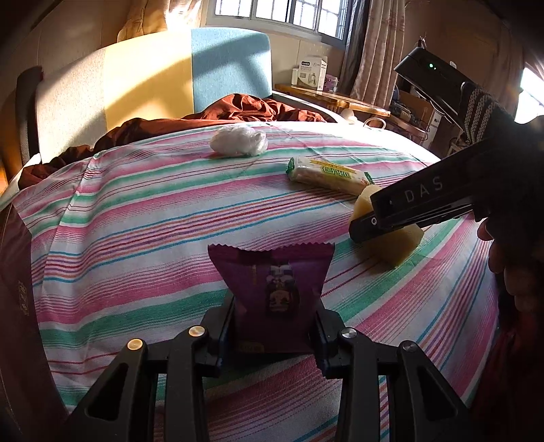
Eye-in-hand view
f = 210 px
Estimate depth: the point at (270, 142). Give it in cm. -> Estimated at 31.0 centimetres.
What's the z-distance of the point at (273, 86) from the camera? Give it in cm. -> The depth is 106.2 centimetres.
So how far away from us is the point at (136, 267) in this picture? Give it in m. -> Roughly 0.126 metres from the viewpoint.
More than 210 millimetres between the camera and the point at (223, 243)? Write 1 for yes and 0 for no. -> 0
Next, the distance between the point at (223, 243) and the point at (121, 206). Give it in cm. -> It's about 12.2 centimetres.
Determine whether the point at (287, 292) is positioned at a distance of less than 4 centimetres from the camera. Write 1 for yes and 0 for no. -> 0
